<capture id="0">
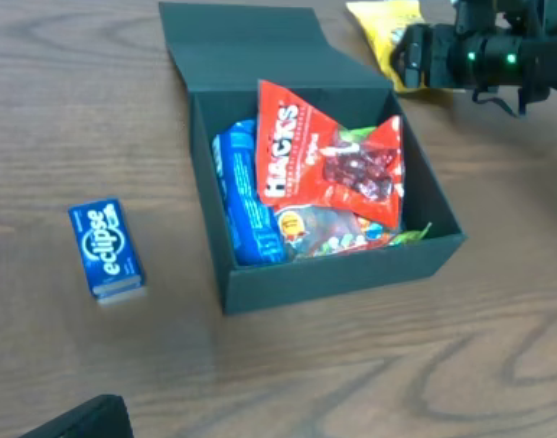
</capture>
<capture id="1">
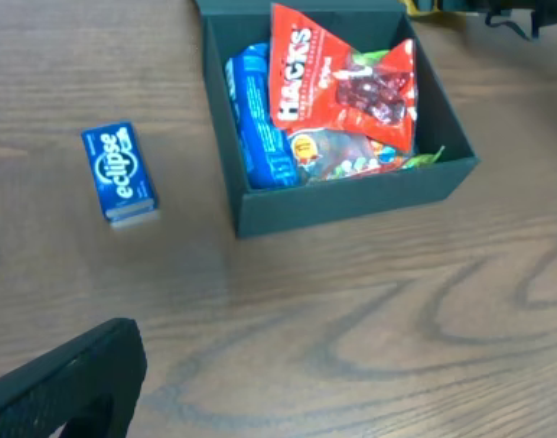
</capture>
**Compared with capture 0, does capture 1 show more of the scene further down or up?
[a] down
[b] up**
a

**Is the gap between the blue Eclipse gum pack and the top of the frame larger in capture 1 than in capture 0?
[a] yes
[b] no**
b

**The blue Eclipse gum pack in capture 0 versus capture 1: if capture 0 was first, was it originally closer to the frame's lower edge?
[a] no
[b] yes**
b

